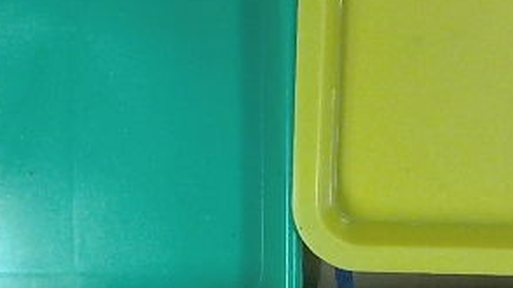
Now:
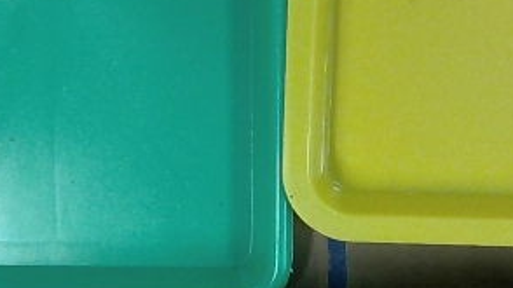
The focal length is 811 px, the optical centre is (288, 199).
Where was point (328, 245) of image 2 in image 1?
[336, 275]
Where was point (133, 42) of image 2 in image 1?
[148, 81]
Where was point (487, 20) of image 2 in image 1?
[487, 57]
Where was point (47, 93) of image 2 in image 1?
[66, 130]
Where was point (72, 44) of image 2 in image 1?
[90, 83]
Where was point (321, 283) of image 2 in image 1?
out of view
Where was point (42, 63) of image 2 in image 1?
[61, 101]
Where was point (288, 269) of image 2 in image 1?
out of view
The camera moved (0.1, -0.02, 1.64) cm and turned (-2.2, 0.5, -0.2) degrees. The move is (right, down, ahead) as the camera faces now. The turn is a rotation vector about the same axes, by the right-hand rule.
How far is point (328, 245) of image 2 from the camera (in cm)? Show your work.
In image 1: (336, 275)
Lens distortion: small
Without the rotation = (336, 275) rotated by (2.2, -0.5, 0.2) degrees = (329, 244)
Disparity in x = 329 - 328 = 1 px, too small to triangulate
Estimated depth ≈ 44.5 cm
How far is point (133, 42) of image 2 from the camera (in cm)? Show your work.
In image 1: (148, 81)
Lens distortion: small
Without the rotation = (148, 81) rotated by (2.2, -0.5, 0.2) degrees = (140, 48)
Disparity in x = 140 - 133 = 7 px, too small to triangulate
Estimated depth ≈ 42.4 cm
